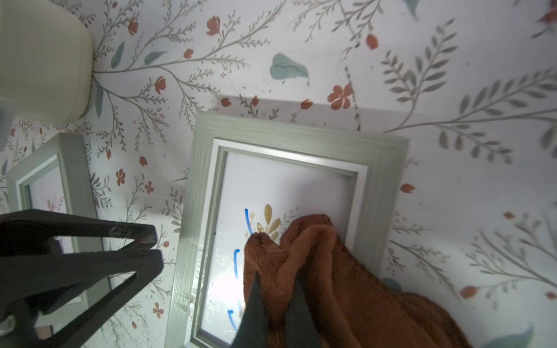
### From the viewpoint of this shot, is the point at x=486, y=213 under 270 mm away?
Yes

### Camera distance of the point at x=366, y=158?
121 mm

### Please estimate how far the point at x=119, y=199 lies from the point at x=452, y=140.
300 mm

### What's farther from the viewpoint: the point at x=152, y=17 or the point at x=307, y=201?
The point at x=152, y=17

### Tell me how far into the scene the point at x=452, y=140 sits, measured from the camera.
113 mm

### Can you measure the point at x=122, y=83 to the point at x=152, y=17?
73 mm

### What distance is the point at x=122, y=83 from the camera at?
214 mm

### Is the point at x=119, y=199 more distant from the camera than 500 mm?
No

